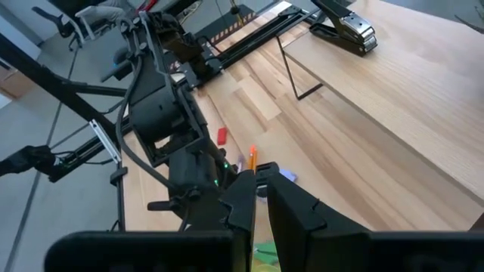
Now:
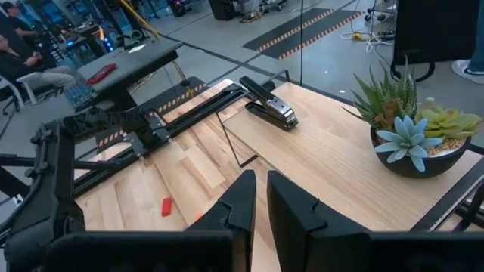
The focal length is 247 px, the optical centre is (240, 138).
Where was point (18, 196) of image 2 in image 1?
[93, 120]
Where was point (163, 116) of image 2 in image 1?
[216, 45]
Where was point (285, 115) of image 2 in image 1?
[363, 35]
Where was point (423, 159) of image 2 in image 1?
out of view
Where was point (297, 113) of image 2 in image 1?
[377, 33]
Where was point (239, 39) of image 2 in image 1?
out of view
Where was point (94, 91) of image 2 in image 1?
hidden
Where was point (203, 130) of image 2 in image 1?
[257, 60]
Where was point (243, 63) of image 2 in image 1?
out of view
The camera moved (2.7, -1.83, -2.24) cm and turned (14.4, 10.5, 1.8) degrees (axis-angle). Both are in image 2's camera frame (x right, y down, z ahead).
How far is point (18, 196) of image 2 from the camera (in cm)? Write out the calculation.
Match in image 1: (93, 120)
Lens distortion: small
With the camera's turn undone = (93, 120) rotated by (-14.4, -10.5, -1.8) degrees = (20, 191)
Shift in y = 191 − 196 = -5 px, too small to triangulate
Depth ≈ 67.1 cm
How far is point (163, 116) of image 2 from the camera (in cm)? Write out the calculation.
Match in image 1: (216, 45)
Lens distortion: small
With the camera's turn undone = (216, 45) rotated by (-14.4, -10.5, -1.8) degrees = (170, 111)
Shift in x = 170 − 163 = 7 px, too small to triangulate
Depth ≈ 96.9 cm
